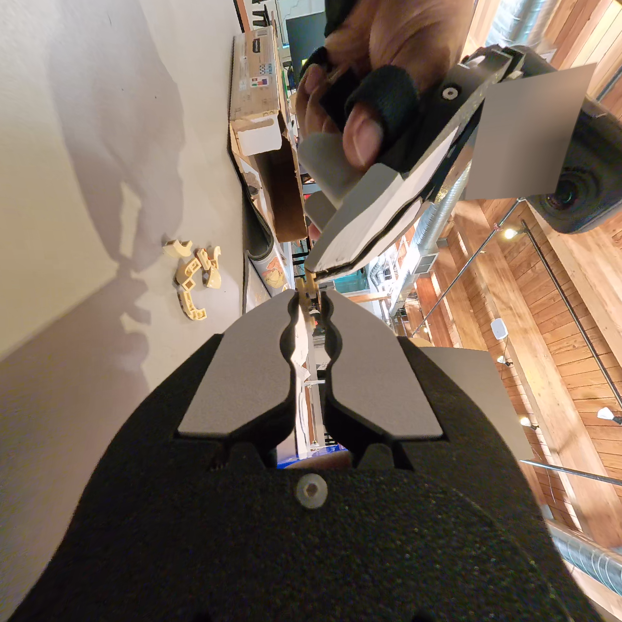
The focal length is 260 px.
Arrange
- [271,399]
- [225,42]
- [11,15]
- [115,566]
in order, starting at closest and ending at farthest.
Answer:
[115,566] < [271,399] < [11,15] < [225,42]

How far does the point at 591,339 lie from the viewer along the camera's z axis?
2.58 metres

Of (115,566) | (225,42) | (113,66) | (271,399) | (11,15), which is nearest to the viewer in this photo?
(115,566)

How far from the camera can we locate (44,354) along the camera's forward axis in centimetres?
9.3

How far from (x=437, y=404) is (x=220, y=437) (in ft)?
0.19

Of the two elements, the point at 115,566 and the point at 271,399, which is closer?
the point at 115,566

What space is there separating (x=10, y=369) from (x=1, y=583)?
59 mm

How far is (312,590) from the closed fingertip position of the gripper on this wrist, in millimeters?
117

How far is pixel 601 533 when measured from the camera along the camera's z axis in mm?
2488

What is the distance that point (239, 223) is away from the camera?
1.130 feet

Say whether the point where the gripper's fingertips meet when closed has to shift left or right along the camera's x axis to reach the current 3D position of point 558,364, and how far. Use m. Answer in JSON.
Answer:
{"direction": "right", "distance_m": 2.861}

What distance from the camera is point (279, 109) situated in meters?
0.36

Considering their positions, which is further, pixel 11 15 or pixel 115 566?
pixel 11 15

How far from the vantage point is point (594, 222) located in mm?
138

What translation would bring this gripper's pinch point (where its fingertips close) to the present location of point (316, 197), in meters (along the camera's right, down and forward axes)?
(0.003, -0.064, 0.027)

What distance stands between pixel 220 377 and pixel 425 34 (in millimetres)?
173

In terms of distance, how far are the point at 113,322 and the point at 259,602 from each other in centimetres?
12.7

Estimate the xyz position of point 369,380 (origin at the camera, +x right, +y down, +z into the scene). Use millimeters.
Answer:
(18, 21, 78)

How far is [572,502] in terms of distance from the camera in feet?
8.70

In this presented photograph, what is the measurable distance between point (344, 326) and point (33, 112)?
146 millimetres

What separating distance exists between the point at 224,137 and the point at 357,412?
38.3 cm

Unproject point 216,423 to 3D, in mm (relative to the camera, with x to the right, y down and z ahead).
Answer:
(-23, 28, 65)

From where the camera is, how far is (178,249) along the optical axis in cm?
17.5

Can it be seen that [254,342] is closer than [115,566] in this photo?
No

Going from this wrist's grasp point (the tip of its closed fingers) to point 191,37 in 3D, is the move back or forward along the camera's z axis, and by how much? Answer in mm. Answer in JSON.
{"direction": "forward", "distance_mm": 132}

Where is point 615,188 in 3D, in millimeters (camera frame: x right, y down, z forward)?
(142, -58, 122)

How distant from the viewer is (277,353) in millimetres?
86
